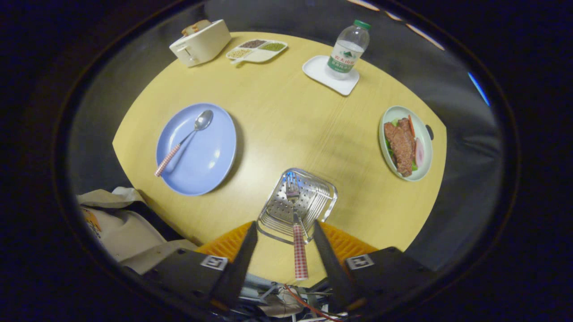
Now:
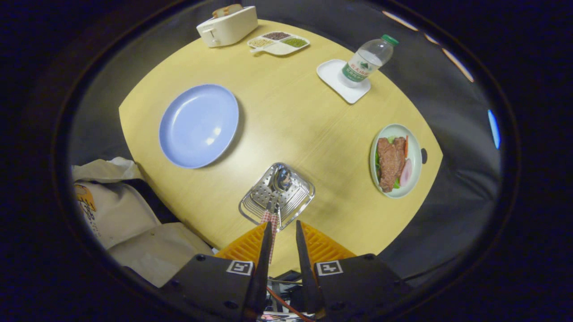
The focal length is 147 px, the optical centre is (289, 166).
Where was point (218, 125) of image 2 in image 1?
[216, 147]
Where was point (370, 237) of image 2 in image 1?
[401, 226]
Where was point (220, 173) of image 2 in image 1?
[230, 195]
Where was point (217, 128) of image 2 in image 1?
[215, 150]
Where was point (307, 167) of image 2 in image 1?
[320, 168]
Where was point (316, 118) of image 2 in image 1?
[315, 117]
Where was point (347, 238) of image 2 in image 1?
[377, 232]
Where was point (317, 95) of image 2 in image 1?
[309, 93]
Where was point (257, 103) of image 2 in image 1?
[251, 113]
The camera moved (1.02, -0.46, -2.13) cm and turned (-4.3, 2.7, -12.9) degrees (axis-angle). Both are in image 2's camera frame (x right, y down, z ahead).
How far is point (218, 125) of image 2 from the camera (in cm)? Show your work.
In image 1: (216, 147)
Lens distortion: too large to triangulate
Depth ~ 27.9 cm
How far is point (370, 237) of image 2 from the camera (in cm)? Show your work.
In image 1: (401, 226)
Lens distortion: too large to triangulate
Depth ~ 32.7 cm
